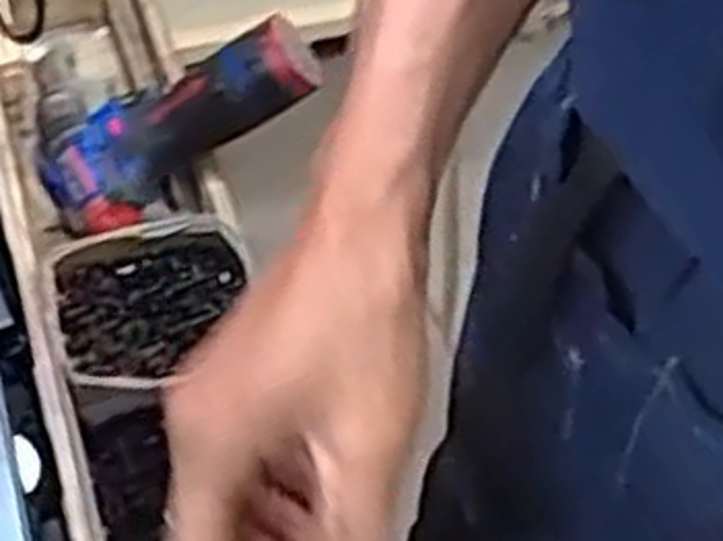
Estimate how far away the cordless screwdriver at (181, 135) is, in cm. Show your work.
Opposite edges: (51, 201), (312, 51)
True size across the line of sight: about 19.9 cm
Apparent size = sqrt((312 - 51)^2 + (201 - 51)^2) = 301 px
Focal length: about 1410 px
Depth = focal length * true size / apparent size = 1410 * 19.9 / 301 = 93.2 cm
